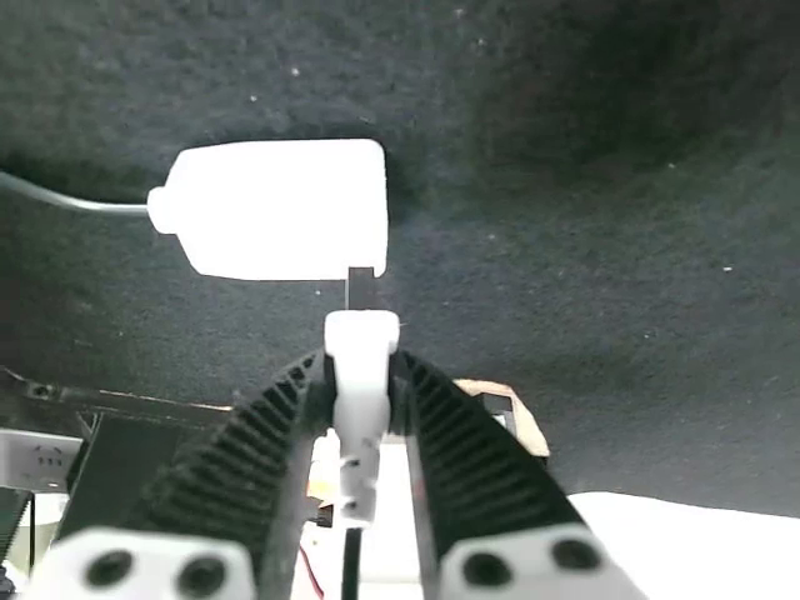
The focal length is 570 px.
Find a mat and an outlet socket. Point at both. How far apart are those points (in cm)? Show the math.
Mat: pixel (600, 188), depth: about 14.0 cm
Outlet socket: pixel (281, 209), depth: about 12.6 cm
Difference across the image: about 7.6 cm
Depth difference = 14.0 - 12.6 = 1.4 cm
Distance = sqrt(difference across the image^2 + depth difference^2) = sqrt(7.6^2 + 1.4^2) = 7.7 cm
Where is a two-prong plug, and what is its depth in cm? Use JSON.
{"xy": [361, 344], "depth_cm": 12.1}
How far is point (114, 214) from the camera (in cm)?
15.2
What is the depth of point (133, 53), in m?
0.117
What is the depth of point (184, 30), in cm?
11.3
